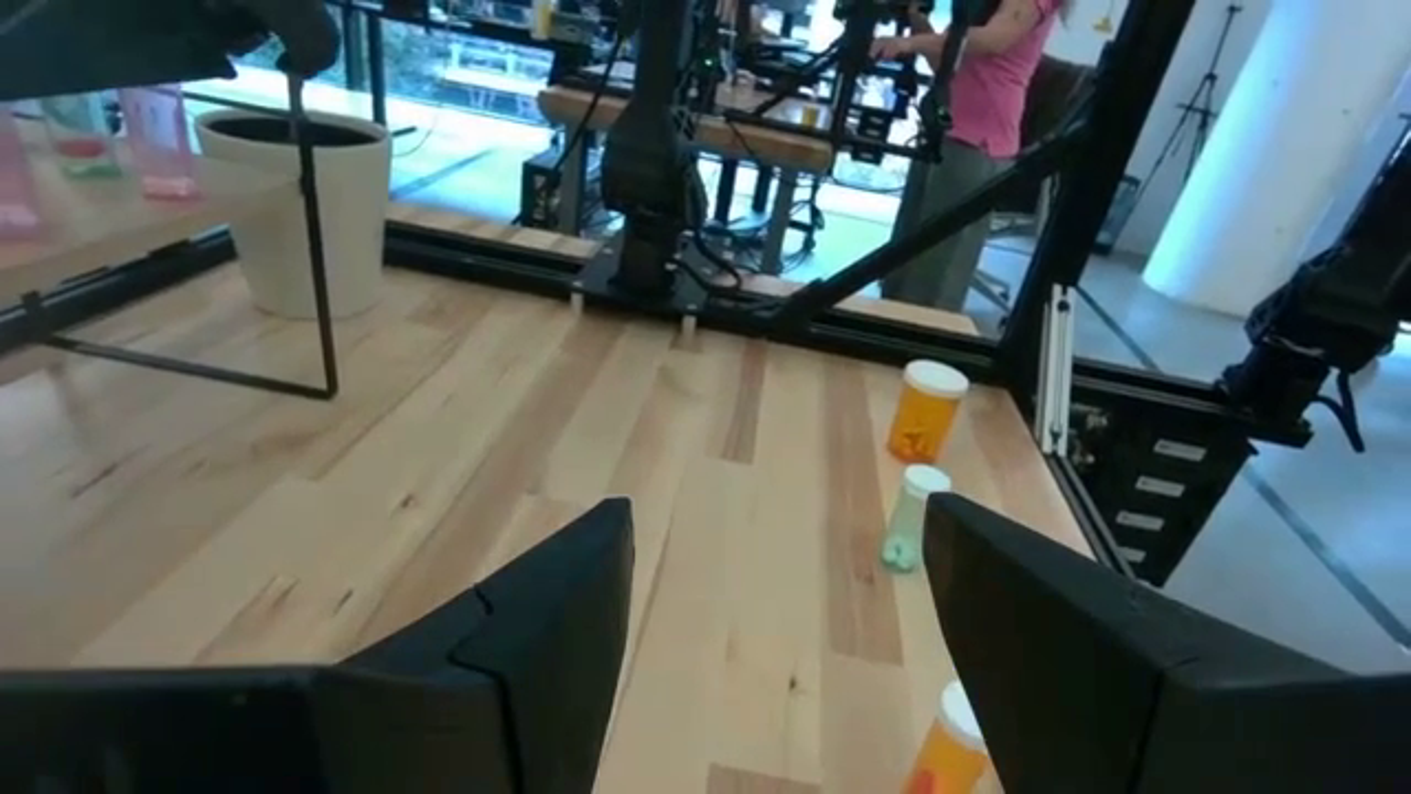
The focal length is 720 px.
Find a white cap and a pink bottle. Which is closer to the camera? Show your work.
White cap: at (933, 378), depth ~ 51.1 cm
Pink bottle: at (155, 106), depth ~ 32.5 cm
Compare the depths: 32.5 < 51.1
Closer to the camera: pink bottle
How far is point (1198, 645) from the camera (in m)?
0.061
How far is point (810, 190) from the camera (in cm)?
301.5
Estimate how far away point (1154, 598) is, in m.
0.071
